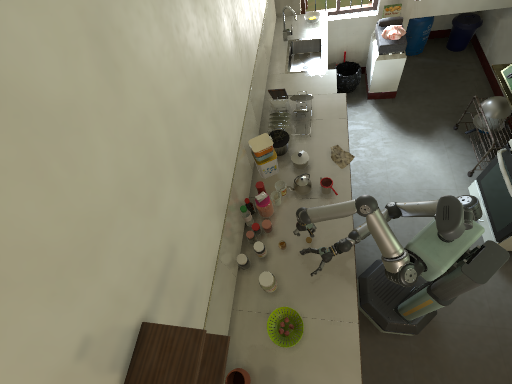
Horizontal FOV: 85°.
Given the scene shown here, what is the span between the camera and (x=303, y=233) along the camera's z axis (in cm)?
182.4

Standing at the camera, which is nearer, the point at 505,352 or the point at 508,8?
the point at 505,352

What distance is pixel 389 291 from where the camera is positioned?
82.39 inches

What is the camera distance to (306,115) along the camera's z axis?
235.1 centimetres

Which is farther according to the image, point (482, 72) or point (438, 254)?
point (482, 72)

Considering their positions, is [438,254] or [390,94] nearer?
[438,254]

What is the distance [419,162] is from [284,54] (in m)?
1.782

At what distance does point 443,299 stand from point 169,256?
53.31 inches

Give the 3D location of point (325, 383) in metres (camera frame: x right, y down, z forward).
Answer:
(0.350, 0.965, 1.400)

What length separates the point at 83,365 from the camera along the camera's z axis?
0.618 meters

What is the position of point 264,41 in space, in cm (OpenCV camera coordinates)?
(7.8, -137.9, 254.6)

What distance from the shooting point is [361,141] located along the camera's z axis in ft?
10.327

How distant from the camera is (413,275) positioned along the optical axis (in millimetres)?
1219

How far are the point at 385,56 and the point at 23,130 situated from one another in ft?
10.952

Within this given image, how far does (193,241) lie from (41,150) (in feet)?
2.342

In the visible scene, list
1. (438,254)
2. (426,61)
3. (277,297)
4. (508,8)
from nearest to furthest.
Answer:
(438,254) < (277,297) < (508,8) < (426,61)

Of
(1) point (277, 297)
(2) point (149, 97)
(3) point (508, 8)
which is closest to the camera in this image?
(2) point (149, 97)

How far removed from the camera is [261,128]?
2.370 m

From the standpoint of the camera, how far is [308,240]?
177.9 cm

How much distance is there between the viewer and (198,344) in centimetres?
75.9

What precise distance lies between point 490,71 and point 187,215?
12.944 ft

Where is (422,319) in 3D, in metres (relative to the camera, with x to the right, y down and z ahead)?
(1.179, 0.903, 1.968)

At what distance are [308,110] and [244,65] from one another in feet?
2.379
